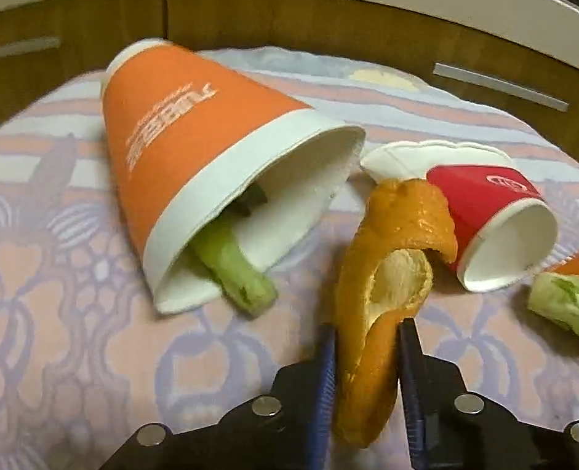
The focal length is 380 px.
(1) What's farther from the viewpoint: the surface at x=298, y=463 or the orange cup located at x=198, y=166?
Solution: The orange cup located at x=198, y=166
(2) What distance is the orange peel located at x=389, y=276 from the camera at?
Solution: Approx. 4.7 inches
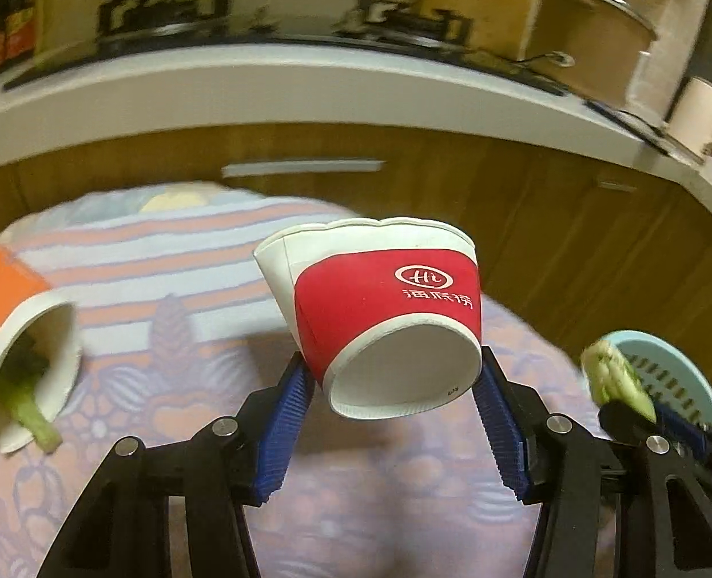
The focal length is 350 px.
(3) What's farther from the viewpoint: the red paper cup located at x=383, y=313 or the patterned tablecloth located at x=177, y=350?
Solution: The patterned tablecloth
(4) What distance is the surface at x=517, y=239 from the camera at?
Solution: Approx. 18.8 inches
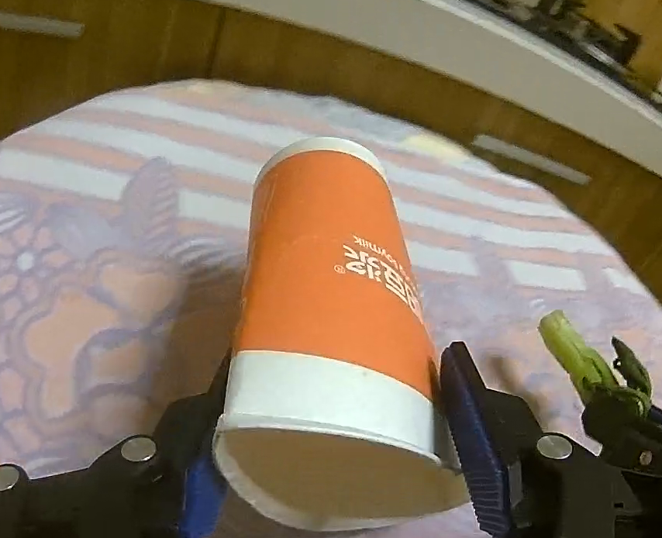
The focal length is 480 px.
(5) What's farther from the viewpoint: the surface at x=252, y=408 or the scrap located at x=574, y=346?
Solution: The scrap located at x=574, y=346
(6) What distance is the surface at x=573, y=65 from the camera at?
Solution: Approx. 14.0 inches
